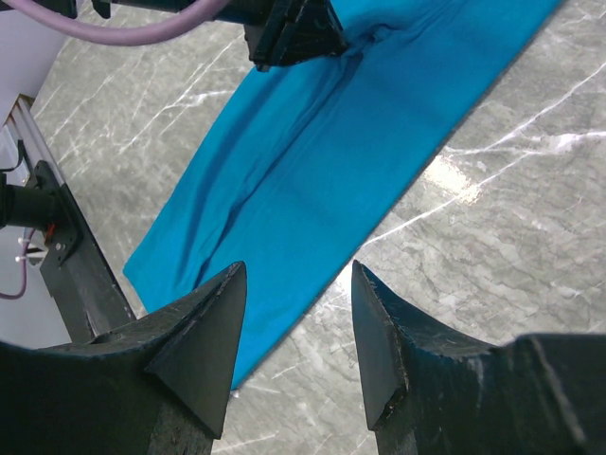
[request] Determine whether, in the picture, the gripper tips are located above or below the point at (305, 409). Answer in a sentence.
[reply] The gripper tips appear above the point at (305, 409) in the picture.
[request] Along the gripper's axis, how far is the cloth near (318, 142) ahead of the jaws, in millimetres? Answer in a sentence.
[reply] Along the gripper's pointing direction, the cloth near (318, 142) lies ahead of the fingertips by 208 mm.
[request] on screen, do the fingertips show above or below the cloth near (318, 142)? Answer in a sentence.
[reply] The fingertips appear below the cloth near (318, 142) in the shot.
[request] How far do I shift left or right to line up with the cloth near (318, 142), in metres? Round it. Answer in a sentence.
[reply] The left/right gap between the gripper fingers and the cloth near (318, 142) measures 0.01 m right.
